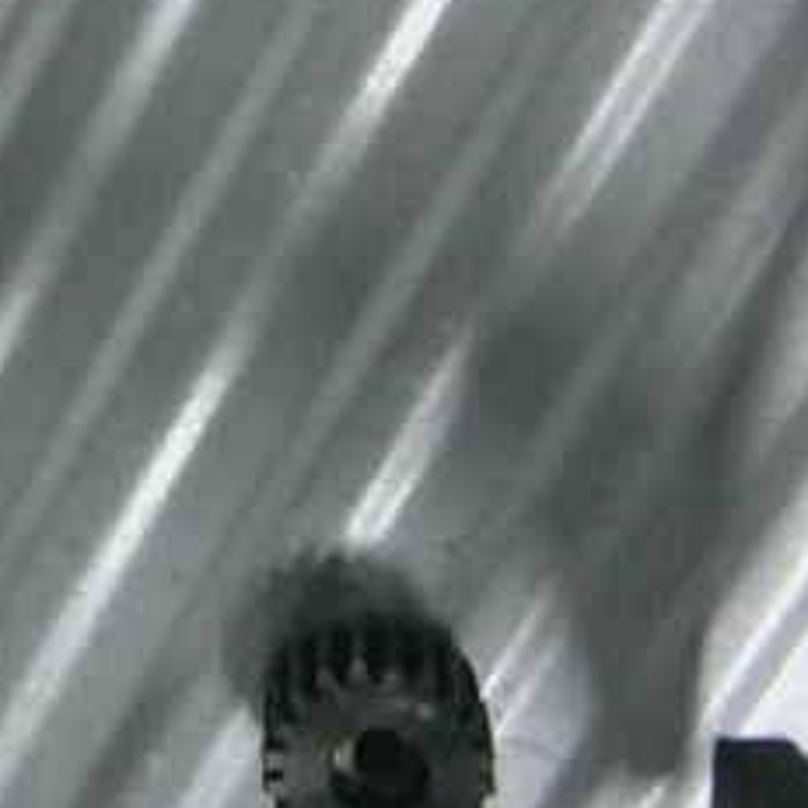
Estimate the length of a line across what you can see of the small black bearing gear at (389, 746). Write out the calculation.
Real size ≈ 2.1 cm
Edges: (268, 741), (492, 751)
Size in the image = √((492 − 268)² + (751 − 741)²) = 224 px
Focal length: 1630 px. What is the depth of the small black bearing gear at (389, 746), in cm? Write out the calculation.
Distance = focal length × real size / size in the image = 1630 × 2.1 / 224 = 15.3 cm
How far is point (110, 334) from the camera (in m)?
0.15
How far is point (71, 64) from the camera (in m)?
0.15
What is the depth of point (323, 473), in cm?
15.6
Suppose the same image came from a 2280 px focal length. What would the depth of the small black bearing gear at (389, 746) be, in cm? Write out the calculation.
Distance = focal length × real size / size in the image = 2280 × 2.1 / 224 = 21.4 cm
